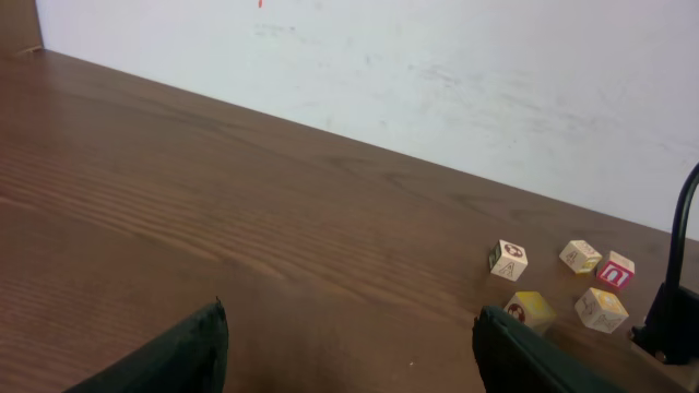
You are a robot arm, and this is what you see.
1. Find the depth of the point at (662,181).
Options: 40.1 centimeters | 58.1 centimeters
58.1 centimeters
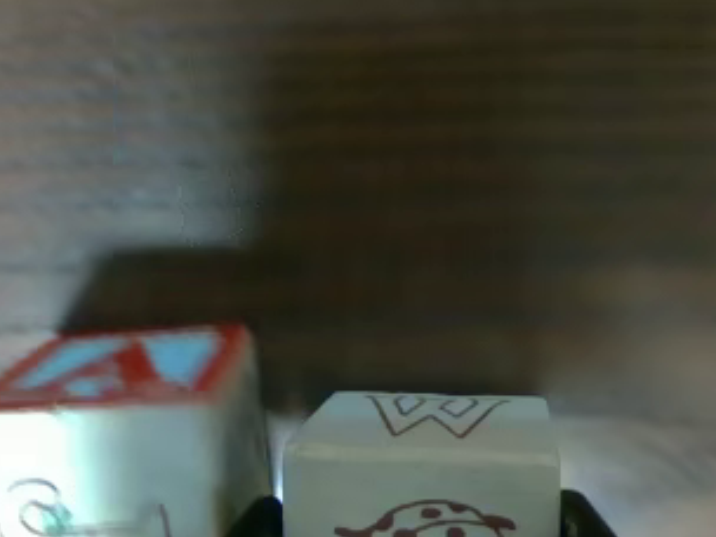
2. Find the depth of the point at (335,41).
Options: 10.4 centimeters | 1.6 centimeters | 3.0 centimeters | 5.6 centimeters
10.4 centimeters
